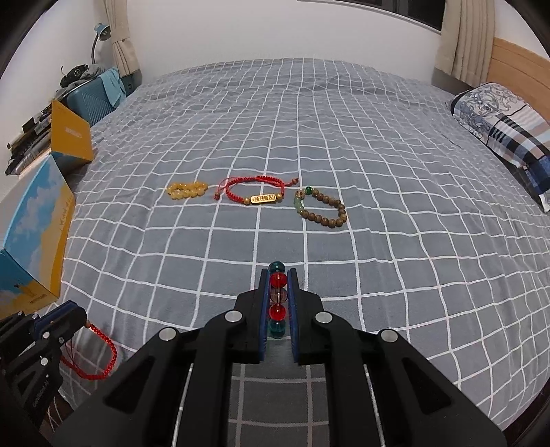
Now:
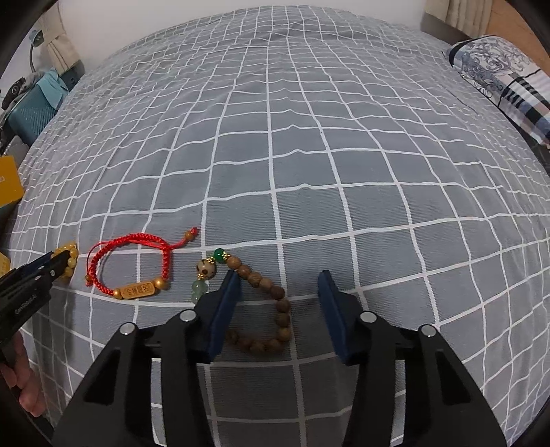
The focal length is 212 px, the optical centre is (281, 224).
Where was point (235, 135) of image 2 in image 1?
[308, 147]
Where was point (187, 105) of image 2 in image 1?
[268, 126]
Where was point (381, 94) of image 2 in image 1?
[389, 136]
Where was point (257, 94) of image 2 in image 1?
[314, 129]
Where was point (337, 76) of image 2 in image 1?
[362, 123]
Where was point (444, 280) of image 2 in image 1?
[420, 215]
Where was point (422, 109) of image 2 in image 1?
[415, 145]
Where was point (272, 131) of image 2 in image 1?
[328, 148]
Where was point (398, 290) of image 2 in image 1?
[394, 213]
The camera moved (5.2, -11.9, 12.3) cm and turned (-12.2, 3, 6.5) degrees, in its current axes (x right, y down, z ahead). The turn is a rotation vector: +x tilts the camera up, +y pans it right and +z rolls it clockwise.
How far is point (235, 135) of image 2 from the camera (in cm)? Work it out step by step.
Match in image 1: (308, 147)
Lens distortion: too large to triangulate
Depth by eye ≈ 18.0 cm
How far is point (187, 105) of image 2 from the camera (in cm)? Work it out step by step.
Match in image 1: (268, 126)
Lens distortion: too large to triangulate
Depth by eye ≈ 23.3 cm
